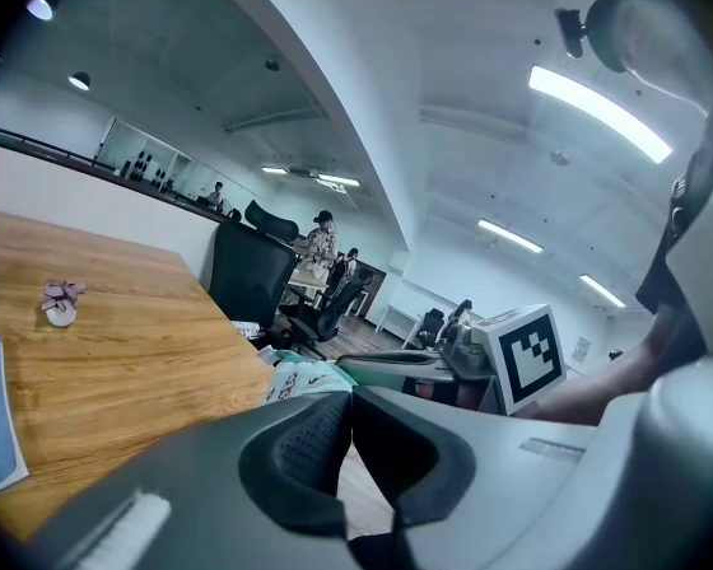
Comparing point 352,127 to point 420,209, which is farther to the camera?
point 420,209

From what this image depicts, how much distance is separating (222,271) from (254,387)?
2.598ft

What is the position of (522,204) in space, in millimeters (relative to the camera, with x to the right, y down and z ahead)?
(2726, -1350, 2471)

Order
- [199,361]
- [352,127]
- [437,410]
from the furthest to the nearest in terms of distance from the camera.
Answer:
[352,127] > [199,361] > [437,410]

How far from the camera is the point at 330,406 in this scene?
0.275ft

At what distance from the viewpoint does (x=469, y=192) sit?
2.998m

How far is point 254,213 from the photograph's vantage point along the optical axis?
93.2cm

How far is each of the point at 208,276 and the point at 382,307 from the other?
3821 millimetres

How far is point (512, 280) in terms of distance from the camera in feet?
11.865

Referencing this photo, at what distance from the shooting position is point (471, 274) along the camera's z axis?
391.8cm

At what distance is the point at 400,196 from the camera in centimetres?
274.3

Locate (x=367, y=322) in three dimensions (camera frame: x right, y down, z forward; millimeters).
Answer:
(257, 889, 4474)

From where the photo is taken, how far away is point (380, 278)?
14.752 feet

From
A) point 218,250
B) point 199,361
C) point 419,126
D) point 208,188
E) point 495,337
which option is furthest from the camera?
point 208,188

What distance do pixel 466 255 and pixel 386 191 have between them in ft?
8.935

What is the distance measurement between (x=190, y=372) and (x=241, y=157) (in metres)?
6.858

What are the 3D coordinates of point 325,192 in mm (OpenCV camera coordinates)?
(-847, -2547, 4970)

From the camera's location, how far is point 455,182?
2960 millimetres

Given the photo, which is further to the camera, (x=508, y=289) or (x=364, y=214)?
(x=364, y=214)

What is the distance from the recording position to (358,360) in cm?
17.3

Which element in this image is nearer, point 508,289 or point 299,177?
point 508,289

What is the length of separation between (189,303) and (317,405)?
58.7 centimetres

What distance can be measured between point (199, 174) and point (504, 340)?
681.6cm
